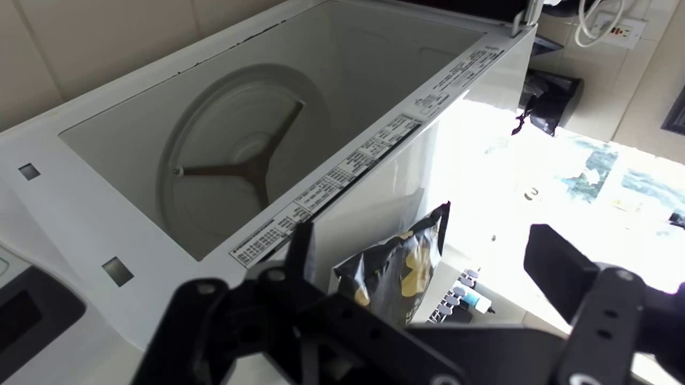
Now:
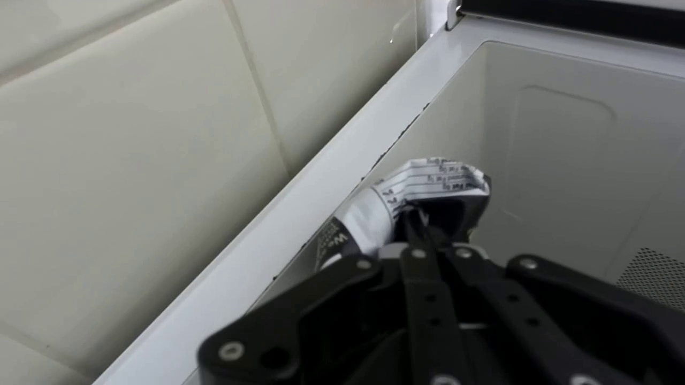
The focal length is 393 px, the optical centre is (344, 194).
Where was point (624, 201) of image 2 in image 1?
hidden
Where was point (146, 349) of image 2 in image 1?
[109, 89]
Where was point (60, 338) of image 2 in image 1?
[65, 78]
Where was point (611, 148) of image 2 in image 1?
[392, 65]
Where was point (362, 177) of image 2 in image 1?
[237, 42]
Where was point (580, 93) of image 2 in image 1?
[372, 30]
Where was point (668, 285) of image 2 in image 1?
hidden
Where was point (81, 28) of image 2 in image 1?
out of view
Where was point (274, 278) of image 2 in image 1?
[180, 71]
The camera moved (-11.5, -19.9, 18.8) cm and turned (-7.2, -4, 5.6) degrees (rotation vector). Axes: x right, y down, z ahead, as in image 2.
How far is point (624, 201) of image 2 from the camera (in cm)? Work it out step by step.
In image 1: hidden, so can't triangulate
Depth ≈ 30.6 cm
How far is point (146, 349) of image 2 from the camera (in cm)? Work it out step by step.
In image 1: (109, 89)
Lens distortion: small
Without the rotation = (109, 89) rotated by (7.2, 4, -5.6) degrees = (125, 62)
Disparity in y = 62 − 349 = -287 px
Pixels from centre = 62 − 194 = -132 px
Depth = (focal length × move down − pixels from centre × move ahead) ÷ disparity = (393 × (-19.9) − (-132) × 18.8) ÷ (-287) = (-7820.7 − (-2481.6)) ÷ (-287) = -5339.1 ÷ (-287) = 18.6 cm
